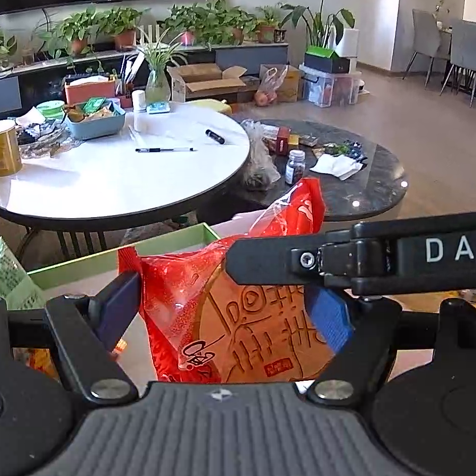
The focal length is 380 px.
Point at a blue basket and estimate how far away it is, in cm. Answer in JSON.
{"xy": [103, 127], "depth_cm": 100.9}
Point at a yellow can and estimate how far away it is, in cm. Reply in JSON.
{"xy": [1, 133], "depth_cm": 78.5}
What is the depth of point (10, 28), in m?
1.97
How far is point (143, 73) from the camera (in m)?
1.28
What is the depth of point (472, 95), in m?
3.53
